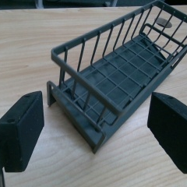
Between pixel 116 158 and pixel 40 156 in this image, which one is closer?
pixel 40 156

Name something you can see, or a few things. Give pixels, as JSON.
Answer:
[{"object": "wire basket", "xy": [127, 73]}]

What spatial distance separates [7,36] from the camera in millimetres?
310

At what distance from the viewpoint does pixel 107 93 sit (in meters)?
0.257

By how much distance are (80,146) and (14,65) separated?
0.564 feet

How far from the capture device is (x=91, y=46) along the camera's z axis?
0.345 metres

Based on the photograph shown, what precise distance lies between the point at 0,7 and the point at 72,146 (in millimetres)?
1669

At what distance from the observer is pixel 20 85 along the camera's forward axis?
0.254 m

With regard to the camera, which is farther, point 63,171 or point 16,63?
point 16,63

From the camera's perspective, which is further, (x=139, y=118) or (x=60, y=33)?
(x=60, y=33)

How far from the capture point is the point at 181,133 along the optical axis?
0.076 metres

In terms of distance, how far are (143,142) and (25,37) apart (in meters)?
0.279

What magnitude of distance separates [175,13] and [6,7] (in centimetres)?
160.2

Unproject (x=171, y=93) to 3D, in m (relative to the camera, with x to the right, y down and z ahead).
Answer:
(0.138, 0.001, 0.314)

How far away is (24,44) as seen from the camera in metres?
0.307

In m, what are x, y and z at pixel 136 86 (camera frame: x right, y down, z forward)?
(0.069, -0.012, 0.280)

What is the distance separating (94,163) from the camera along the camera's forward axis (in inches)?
8.42

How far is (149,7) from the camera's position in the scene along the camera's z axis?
0.297 meters
